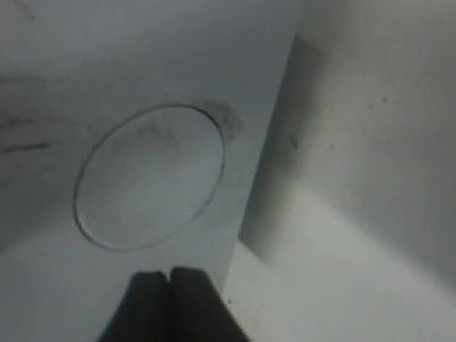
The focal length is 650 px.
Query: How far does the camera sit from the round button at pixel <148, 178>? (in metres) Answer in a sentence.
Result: The range from the camera to the round button at pixel <148, 178> is 0.142 m.
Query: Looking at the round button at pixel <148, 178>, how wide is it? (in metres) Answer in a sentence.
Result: The span of the round button at pixel <148, 178> from edge to edge is 0.038 m.
